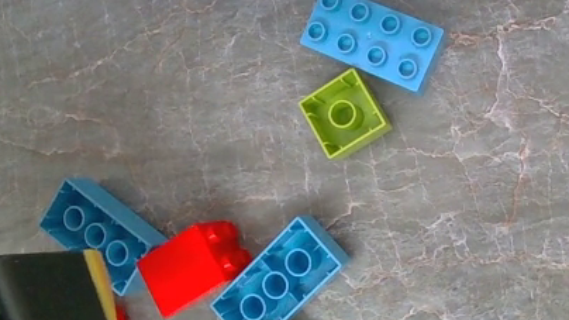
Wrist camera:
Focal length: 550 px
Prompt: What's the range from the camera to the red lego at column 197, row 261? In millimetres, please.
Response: Roughly 263 millimetres.

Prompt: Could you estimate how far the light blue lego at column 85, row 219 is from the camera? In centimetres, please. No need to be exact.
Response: I'd say 29 centimetres.

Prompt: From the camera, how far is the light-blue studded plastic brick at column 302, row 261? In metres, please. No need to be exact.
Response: Roughly 0.27 metres from the viewpoint.

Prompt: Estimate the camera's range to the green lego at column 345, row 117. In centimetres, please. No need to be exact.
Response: Looks like 27 centimetres.

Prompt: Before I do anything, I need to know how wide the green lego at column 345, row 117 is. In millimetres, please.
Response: 32 millimetres, roughly.

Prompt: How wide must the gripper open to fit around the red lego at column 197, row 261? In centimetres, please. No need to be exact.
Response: Close to 3 centimetres.

